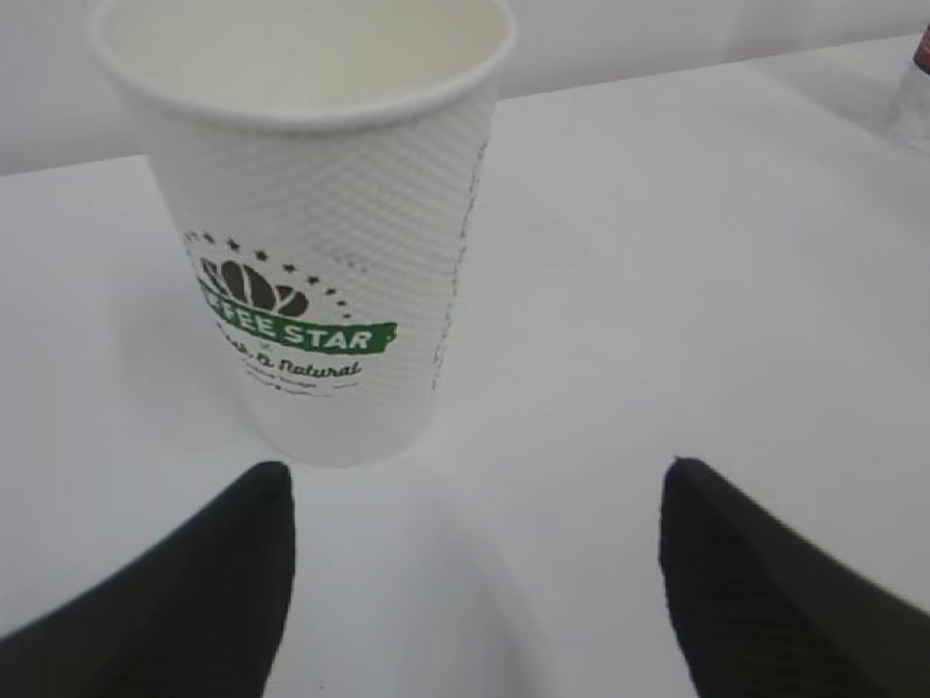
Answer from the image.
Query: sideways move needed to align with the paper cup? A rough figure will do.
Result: 0.03 metres left
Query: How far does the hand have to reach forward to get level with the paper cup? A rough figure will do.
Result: About 0.03 metres
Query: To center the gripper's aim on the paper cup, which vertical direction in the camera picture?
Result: Up
